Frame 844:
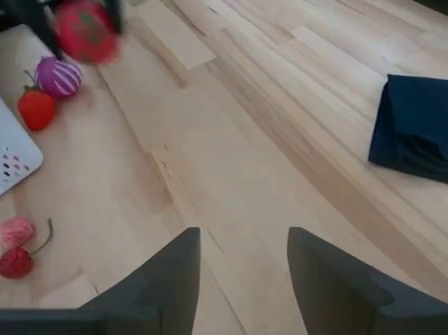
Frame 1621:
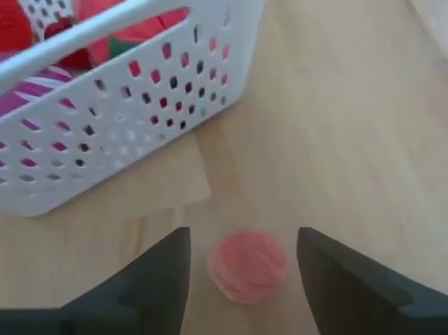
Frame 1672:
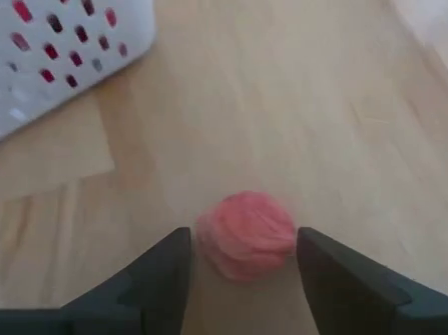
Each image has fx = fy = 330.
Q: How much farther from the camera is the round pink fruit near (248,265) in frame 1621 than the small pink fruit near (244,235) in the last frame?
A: 2.9 cm
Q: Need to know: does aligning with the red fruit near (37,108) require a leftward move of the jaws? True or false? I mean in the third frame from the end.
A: True
